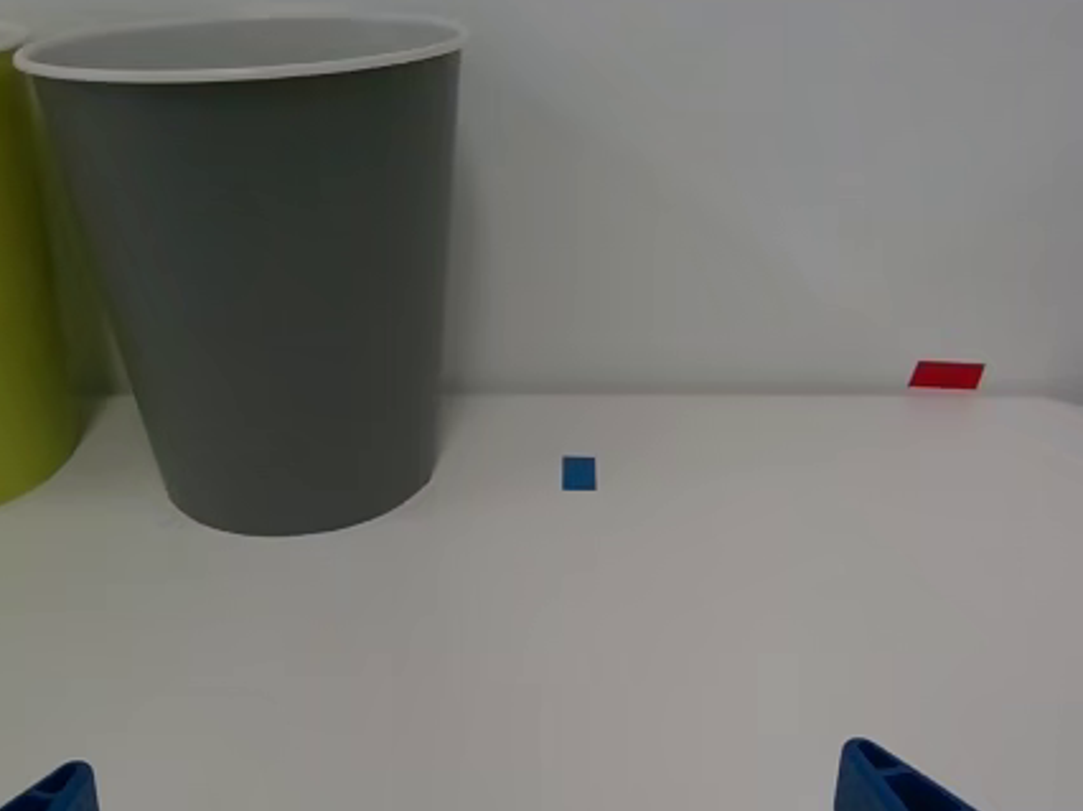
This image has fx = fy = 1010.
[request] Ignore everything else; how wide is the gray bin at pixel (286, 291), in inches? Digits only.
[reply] 6.7
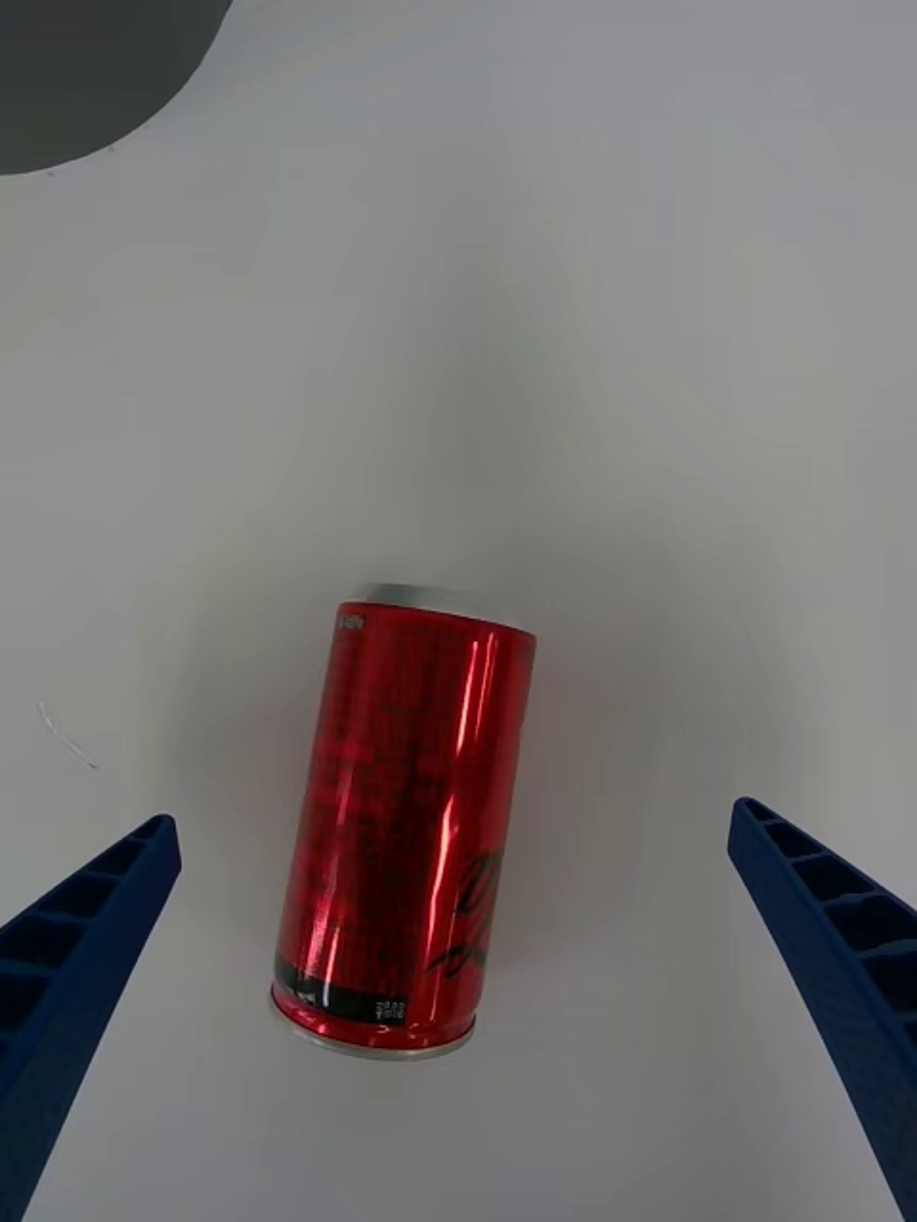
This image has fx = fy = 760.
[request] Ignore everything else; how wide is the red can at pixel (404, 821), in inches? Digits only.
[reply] 2.0
